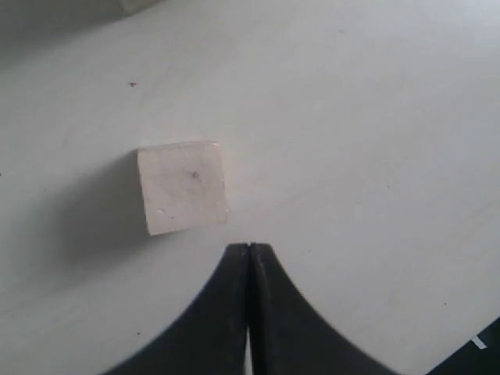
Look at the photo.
Distance from the claw tips to the small wooden cube near 181,173 is estimated at 0.076m.
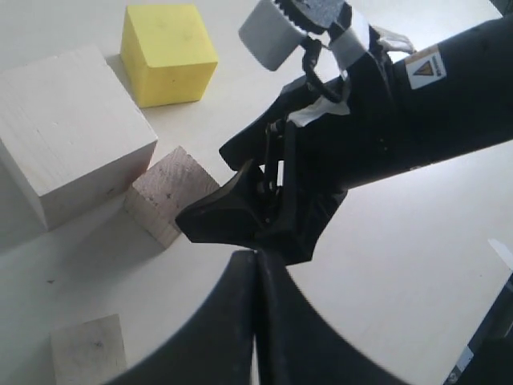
Distance from the claw tips to the yellow cube near 168,52 is estimated at 0.243m.
